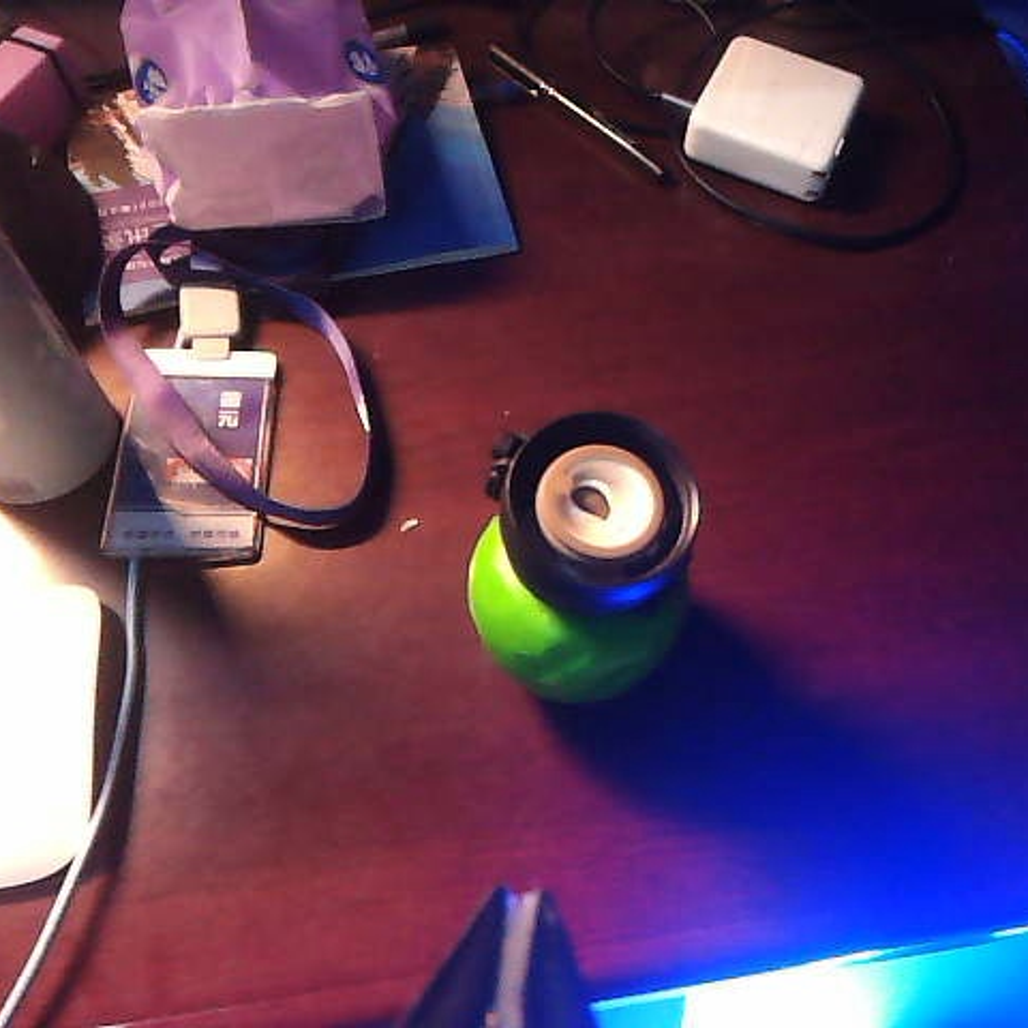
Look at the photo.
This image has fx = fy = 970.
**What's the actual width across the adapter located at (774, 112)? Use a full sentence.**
A gripper closing on the adapter located at (774, 112) needs an opening of about 79 mm.

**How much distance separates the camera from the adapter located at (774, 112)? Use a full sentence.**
The depth of the adapter located at (774, 112) is 521 mm.

